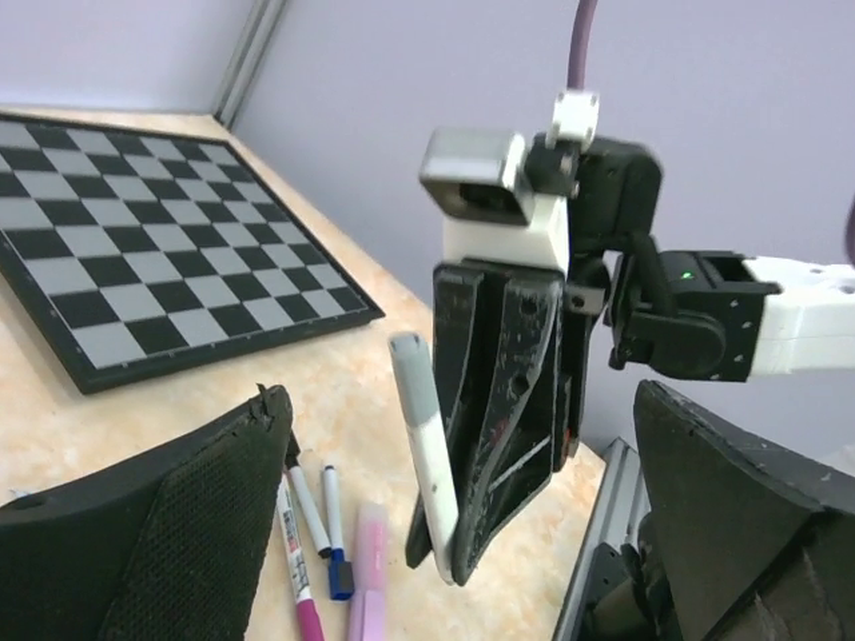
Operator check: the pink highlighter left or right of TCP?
Left.

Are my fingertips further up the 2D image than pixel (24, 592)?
Yes.

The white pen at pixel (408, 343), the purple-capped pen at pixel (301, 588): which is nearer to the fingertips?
The white pen.

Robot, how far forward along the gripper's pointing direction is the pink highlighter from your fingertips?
78 mm.

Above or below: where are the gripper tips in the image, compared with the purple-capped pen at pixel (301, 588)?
Above.

